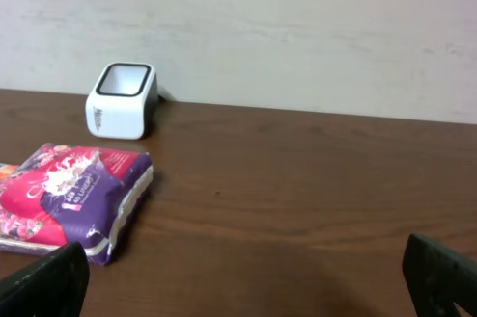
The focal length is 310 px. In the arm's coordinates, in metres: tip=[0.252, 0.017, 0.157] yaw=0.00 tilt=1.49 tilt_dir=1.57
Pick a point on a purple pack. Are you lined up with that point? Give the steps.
Purple pack: pixel (65, 200)
Going straight down, the gripper lands: below the picture
Gap right in the picture ≈ -0.153 m
Gap up in the picture ≈ 0.153 m
Picture right, in the arm's axes = (cos(yaw), sin(yaw)) = (cos(0.00), sin(0.00)) = (1.000, 0.000)
Picture up, in the arm's axes = (-sin(yaw), cos(yaw)) = (0.000, 1.000)
Move = gap right · picture right + gap up · picture up = -0.153 · (1.000, 0.000) + 0.153 · (0.000, 1.000) = (-0.153, 0.153) m
Goal = tip + move = (0.252, 0.017) + (-0.153, 0.153) = (0.099, 0.170) m
Length of the move = √((-0.153)² + 0.153²) = 0.216 m
Lined up (within 0.02 m)? 0.216 ≥ 0.02, so no
